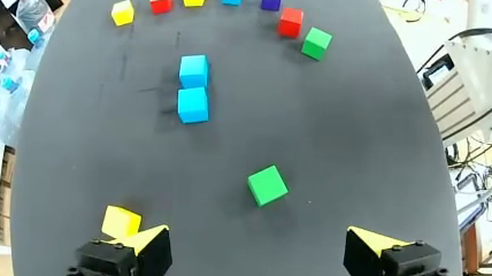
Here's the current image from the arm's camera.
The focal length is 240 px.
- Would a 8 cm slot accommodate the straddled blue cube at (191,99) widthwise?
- Yes
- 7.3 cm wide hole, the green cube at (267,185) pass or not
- Yes
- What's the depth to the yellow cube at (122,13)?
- Depth: 31.4 cm.
